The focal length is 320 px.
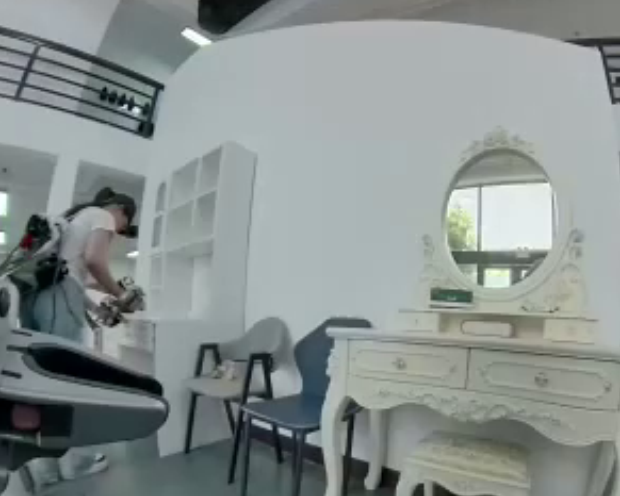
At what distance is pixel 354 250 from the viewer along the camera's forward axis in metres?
1.281

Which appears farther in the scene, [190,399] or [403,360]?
[190,399]

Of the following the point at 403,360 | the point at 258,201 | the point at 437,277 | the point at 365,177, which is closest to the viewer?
the point at 403,360

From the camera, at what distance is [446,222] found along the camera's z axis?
1086 millimetres

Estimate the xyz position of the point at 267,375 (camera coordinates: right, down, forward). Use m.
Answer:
(-0.193, 0.525, 1.289)

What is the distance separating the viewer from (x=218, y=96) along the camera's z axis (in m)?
2.267

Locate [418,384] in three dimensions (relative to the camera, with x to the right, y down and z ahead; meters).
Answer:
(0.263, 0.326, 0.702)

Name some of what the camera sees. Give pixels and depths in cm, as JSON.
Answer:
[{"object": "table", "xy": [495, 377], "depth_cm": 58.7}, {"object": "stool", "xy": [469, 471], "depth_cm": 54.2}]

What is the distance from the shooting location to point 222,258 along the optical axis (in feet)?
5.545

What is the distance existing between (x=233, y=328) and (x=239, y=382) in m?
0.327

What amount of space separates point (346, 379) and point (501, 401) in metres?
0.424

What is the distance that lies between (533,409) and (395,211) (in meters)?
0.840

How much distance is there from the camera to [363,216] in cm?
128.7

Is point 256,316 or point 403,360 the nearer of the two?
point 403,360

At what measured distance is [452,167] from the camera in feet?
3.569

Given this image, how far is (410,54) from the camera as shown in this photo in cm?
130.7

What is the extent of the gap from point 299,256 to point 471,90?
0.956m

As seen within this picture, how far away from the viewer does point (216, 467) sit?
4.092 feet
